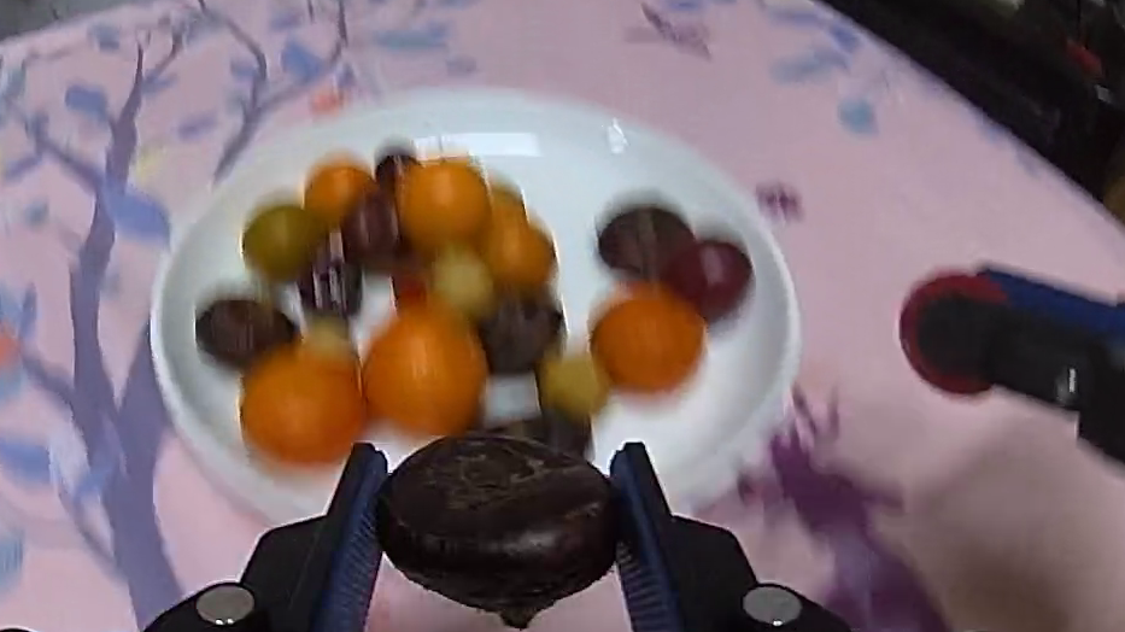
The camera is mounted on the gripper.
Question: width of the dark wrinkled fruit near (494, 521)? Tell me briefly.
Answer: I'd say 3.6cm.

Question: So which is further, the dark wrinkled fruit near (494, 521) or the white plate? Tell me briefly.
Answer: The white plate, it's more distant.

